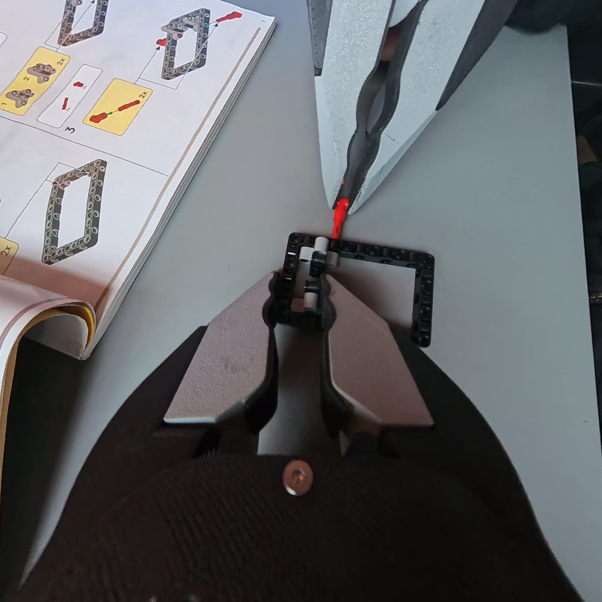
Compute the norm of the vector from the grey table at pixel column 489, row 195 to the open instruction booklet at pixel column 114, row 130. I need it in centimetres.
25.3 centimetres.
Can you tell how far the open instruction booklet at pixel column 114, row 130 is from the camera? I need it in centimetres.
16.8 centimetres.
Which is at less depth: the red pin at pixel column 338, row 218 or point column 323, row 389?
Point column 323, row 389.
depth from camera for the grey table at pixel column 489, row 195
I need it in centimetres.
16.8 centimetres.
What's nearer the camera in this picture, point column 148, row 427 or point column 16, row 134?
Point column 148, row 427.
